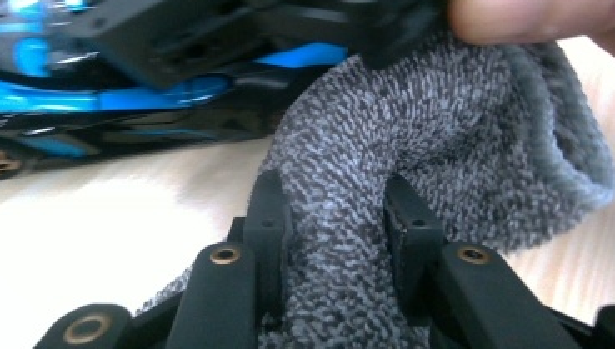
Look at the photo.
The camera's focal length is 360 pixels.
> Quick sanity check: the grey fuzzy cloth at column 455, row 142 more than 10cm out from the camera?
Nope
> Is the car at column 15, row 57 nearer than 5cm to the camera or not?
Nope
> Pixel column 75, row 286 — depth? I need it in cm. A rough figure will do.
10cm
> Report the depth value at pixel column 15, row 189. I need it in cm. A rough figure will do.
10cm
> What's the range from the camera to pixel column 270, row 141? I need it in cm. A rough figure will do.
13cm
> How far is pixel column 252, row 167 from where the picture was taken? I need it in cm. A rough figure will do.
13cm
